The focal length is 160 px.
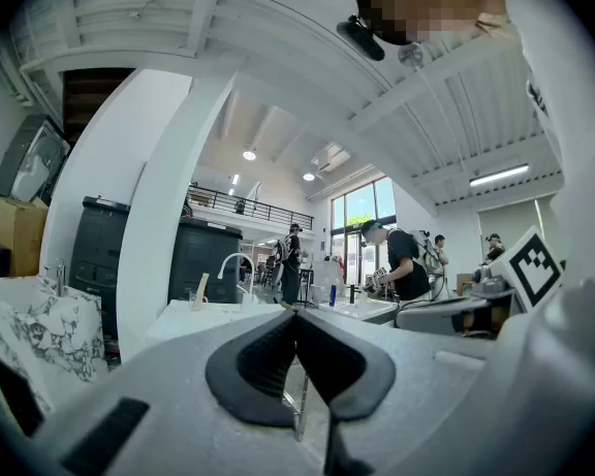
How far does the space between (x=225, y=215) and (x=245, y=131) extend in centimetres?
325.7

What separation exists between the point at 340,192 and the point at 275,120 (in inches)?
159.68

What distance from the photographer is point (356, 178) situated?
19.118 ft

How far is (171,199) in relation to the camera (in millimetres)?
636

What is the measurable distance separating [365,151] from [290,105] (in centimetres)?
115.4

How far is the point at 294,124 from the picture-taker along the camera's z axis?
14.965 ft

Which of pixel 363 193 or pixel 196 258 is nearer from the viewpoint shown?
pixel 196 258

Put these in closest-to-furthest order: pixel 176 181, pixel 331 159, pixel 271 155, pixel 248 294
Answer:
pixel 176 181 → pixel 248 294 → pixel 331 159 → pixel 271 155

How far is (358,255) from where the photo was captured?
19.198 ft

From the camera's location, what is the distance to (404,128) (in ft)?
5.22

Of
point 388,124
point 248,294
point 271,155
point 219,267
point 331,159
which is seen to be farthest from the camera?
point 271,155

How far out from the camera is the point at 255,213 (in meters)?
6.35

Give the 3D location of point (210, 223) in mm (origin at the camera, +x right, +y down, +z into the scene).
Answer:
(-584, -95, 959)

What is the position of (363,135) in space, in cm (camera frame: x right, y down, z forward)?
(87.7, -135.8, 176.3)

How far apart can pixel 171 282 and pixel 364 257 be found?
5.95 m

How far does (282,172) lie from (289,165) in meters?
0.46

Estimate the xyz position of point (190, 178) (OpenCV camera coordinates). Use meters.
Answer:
(-0.711, -0.397, 0.876)

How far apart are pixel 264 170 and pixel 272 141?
1320mm

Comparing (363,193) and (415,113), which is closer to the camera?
(415,113)

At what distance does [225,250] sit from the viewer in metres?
1.08

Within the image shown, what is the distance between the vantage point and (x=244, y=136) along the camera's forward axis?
203.64 inches

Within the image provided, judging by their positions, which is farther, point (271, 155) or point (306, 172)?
point (306, 172)

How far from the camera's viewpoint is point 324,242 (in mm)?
6996
